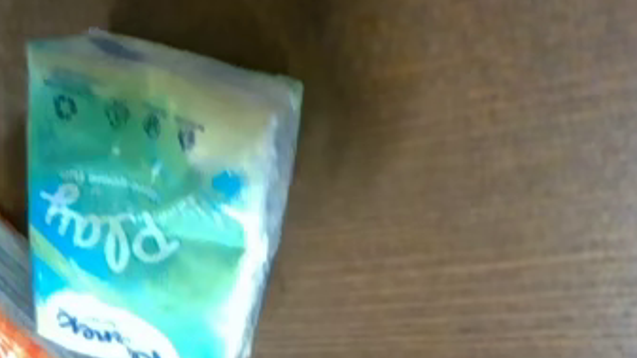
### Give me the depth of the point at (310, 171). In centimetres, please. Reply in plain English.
From where the picture was taken, the point at (310, 171) is about 14.0 centimetres away.

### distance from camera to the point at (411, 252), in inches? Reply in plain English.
From the lens, the point at (411, 252) is about 5.7 inches away.

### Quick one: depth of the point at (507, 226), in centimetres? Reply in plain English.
The z-distance from the camera to the point at (507, 226) is 13.7 centimetres.

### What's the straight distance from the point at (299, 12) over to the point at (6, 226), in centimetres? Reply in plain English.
The point at (6, 226) lies at a distance from the point at (299, 12) of about 9.7 centimetres.

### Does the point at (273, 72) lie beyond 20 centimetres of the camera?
nope

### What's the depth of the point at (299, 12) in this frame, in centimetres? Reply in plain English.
The point at (299, 12) sits 12.6 centimetres from the camera.

